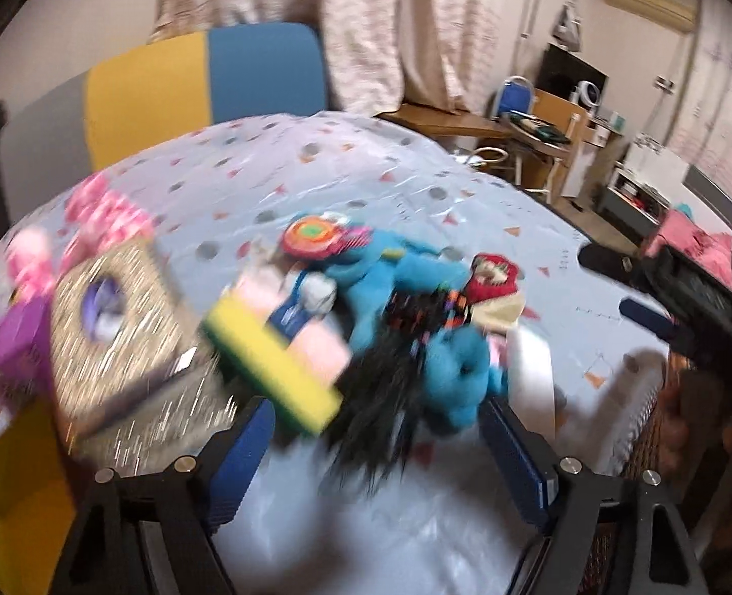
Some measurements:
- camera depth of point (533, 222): 52.4 centimeters.
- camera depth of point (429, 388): 22.8 centimeters.
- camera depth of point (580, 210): 184.3 centimeters.
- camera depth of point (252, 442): 9.1 centimeters.
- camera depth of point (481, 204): 52.2 centimeters.
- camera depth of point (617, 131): 152.4 centimeters.
